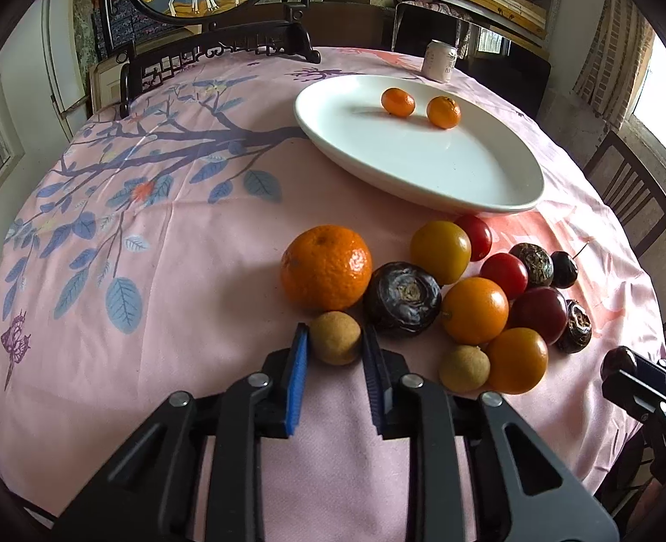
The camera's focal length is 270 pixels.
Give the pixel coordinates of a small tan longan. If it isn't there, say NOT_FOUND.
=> (334, 344)
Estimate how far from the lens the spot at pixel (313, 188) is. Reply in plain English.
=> I'd estimate 186 mm.
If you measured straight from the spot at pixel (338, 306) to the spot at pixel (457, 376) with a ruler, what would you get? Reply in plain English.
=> Best guess: 66 mm.
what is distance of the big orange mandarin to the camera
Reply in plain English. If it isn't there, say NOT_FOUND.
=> Estimated at 113 mm.
